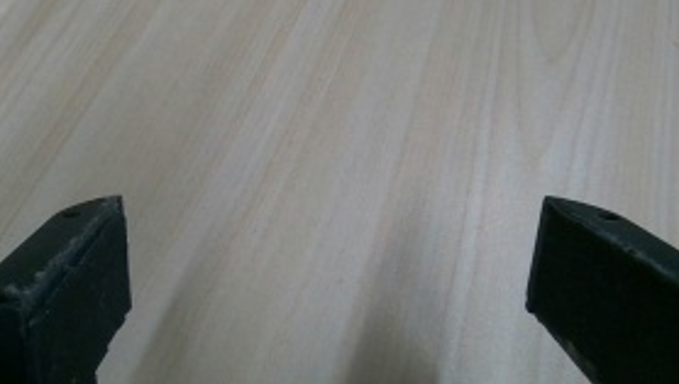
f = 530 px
What depth does the camera see pixel (x=365, y=260) at, in meters?
0.135 m
Pixel (x=321, y=194) and pixel (x=643, y=108): which one is nearer to the camera?
pixel (x=321, y=194)
What's the range from the camera to pixel (x=157, y=91), in meters?
0.143 m
Kindly provide the distance between pixel (x=262, y=287) and pixel (x=321, y=194). Answer in meters.
0.030 m
i need the depth for pixel (x=30, y=336)
Answer in meters.
0.058 m
